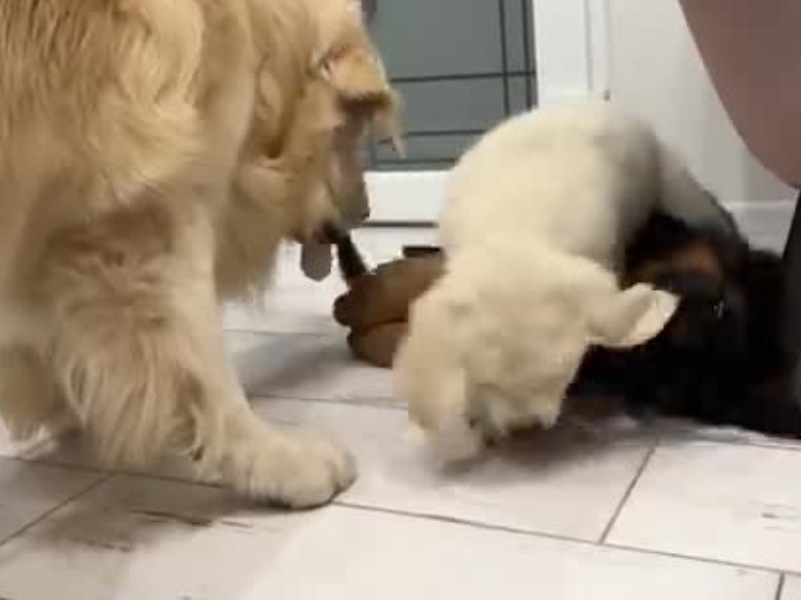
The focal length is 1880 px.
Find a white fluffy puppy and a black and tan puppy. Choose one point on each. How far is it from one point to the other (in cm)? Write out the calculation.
White fluffy puppy: at (538, 270), depth: about 159.2 cm
Black and tan puppy: at (707, 335), depth: about 165.0 cm
Offset in the image plane: about 16.3 cm
Depth offset = 165.0 - 159.2 = 5.8 cm
Straight-line distance = sqrt(offset in the image plane^2 + depth offset^2) = sqrt(16.3^2 + 5.8^2) = 17.3 cm
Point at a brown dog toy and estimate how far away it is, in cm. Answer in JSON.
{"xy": [382, 299], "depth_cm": 193.6}
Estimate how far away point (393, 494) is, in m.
1.598
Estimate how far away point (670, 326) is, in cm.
165.3
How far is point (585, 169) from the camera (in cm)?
178.1
